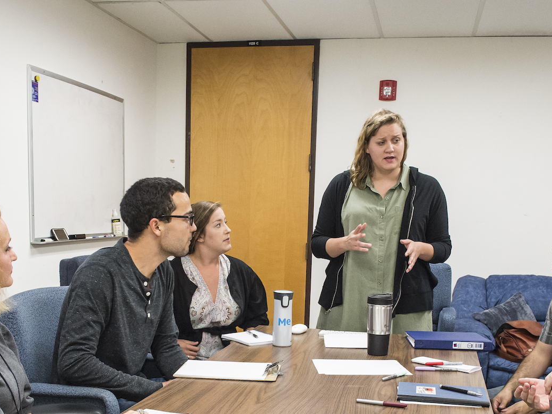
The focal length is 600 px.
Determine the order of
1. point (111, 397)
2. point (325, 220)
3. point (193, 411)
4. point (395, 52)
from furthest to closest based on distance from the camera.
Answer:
point (395, 52), point (325, 220), point (111, 397), point (193, 411)

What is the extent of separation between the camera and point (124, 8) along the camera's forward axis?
13.1 feet

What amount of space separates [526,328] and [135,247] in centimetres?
253

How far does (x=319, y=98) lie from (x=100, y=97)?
165 centimetres

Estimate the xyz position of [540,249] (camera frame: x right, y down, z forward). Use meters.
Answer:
(1.92, 0.31, 4.41)

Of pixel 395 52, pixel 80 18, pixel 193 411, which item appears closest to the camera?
pixel 193 411

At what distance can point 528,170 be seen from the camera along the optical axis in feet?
14.6

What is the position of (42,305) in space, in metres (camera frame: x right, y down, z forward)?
(-0.80, 0.34, 2.06)

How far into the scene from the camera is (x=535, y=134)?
4.43m

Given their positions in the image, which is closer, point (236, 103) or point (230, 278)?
point (230, 278)

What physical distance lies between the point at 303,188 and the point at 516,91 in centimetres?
172

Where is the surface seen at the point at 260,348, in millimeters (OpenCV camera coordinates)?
(-50, 466, 1982)

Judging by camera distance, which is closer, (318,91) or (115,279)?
(115,279)

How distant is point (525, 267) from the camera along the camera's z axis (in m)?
4.44

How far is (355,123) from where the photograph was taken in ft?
15.3

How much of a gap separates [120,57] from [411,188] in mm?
2834

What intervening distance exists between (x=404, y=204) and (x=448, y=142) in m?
2.43

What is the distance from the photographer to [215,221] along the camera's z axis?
8.46 ft

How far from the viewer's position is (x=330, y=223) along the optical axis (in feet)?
8.00

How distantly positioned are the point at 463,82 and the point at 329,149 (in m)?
1.10

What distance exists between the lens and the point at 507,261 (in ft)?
14.7

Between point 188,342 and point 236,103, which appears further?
point 236,103

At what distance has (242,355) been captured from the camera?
1880mm
